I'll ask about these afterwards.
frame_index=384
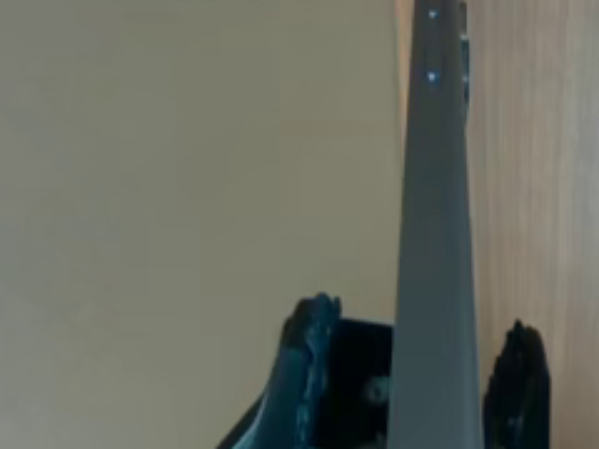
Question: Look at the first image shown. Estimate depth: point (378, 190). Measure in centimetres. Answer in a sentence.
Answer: The distance from the camera to point (378, 190) is 74.1 cm.

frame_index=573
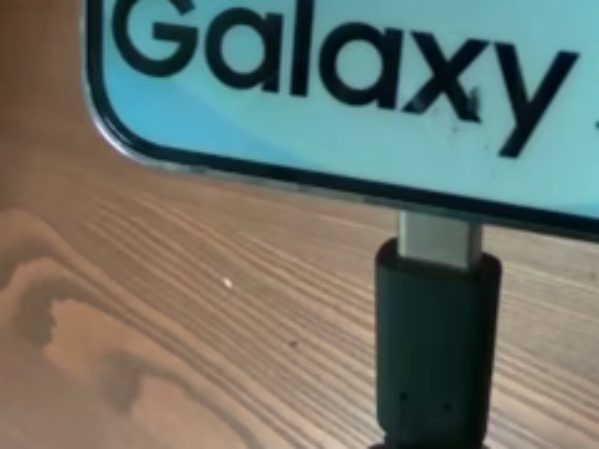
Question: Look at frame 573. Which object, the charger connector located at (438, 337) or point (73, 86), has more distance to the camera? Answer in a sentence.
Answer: When the charger connector located at (438, 337) and point (73, 86) are compared by camera distance, the farther is point (73, 86).

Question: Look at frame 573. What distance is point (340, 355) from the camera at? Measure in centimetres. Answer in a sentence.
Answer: From the lens, point (340, 355) is about 44.2 cm away.

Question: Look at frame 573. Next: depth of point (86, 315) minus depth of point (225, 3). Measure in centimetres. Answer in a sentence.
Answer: Compared with point (225, 3), point (86, 315) is farther from the lens by 55.6 cm.

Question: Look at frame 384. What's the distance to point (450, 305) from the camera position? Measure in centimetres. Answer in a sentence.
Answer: Along the camera's viewing axis, point (450, 305) is 9.1 cm out.

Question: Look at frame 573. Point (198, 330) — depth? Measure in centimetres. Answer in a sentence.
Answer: Point (198, 330) has a depth from the camera of 53.0 cm.

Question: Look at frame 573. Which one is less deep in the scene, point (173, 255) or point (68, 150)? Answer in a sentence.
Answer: Of point (68, 150) and point (173, 255), the one nearer the lens is point (173, 255).

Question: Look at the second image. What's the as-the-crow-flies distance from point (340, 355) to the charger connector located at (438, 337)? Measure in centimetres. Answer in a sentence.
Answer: Point (340, 355) and the charger connector located at (438, 337) are 36.5 cm apart.

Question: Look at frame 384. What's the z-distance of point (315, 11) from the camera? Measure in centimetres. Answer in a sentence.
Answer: From the look of it, point (315, 11) is 59.6 cm from the camera.

